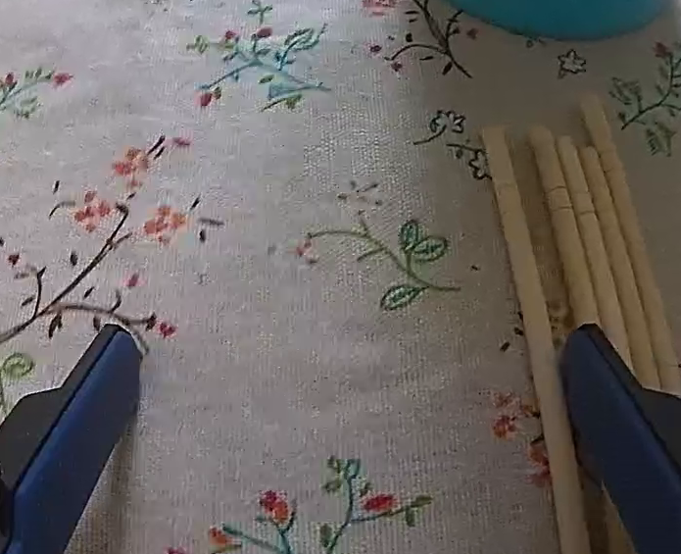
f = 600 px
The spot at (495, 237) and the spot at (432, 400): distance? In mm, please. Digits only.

40

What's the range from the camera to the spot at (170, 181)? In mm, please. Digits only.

142

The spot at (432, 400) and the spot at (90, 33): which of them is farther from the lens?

spot at (90, 33)

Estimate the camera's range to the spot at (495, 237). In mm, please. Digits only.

134

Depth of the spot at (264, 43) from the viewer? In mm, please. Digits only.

160

